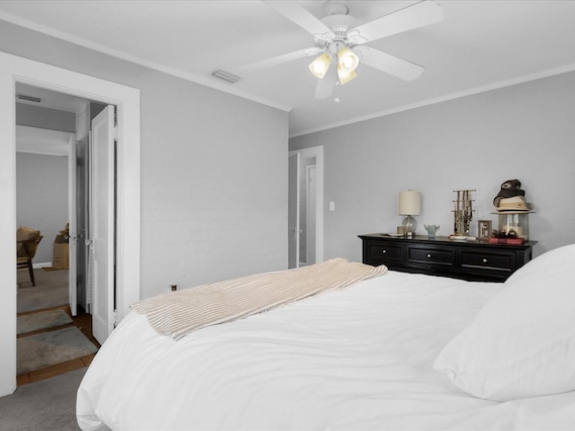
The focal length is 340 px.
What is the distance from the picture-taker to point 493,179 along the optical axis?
334 centimetres

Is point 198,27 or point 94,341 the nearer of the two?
point 198,27

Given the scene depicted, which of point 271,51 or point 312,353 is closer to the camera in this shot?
point 312,353

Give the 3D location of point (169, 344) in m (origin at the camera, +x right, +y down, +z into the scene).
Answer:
(-0.42, 0.46, 1.23)

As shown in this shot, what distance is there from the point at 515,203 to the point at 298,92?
2.37 metres

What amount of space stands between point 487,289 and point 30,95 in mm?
4573

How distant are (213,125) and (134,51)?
3.00 ft

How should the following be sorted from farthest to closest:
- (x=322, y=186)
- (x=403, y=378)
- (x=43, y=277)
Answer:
1. (x=43, y=277)
2. (x=322, y=186)
3. (x=403, y=378)

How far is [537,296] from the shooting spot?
87 centimetres

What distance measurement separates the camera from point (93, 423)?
1.55 metres

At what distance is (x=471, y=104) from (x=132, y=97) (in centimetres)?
328

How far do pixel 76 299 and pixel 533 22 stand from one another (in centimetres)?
502

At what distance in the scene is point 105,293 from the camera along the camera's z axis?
9.74 feet

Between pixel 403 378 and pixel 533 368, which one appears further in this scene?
pixel 403 378

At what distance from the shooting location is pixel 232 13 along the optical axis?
2214 millimetres

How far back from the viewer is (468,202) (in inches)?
137

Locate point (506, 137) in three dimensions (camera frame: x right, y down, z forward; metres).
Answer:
(2.16, -0.77, 3.25)

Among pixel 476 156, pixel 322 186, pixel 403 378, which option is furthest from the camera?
pixel 322 186

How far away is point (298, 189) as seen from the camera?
5.18m

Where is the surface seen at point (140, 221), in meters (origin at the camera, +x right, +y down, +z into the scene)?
(-1.25, 0.05, 2.95)

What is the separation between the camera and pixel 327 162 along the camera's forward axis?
493cm

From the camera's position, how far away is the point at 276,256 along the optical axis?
4.04m

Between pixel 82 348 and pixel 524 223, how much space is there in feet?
13.7
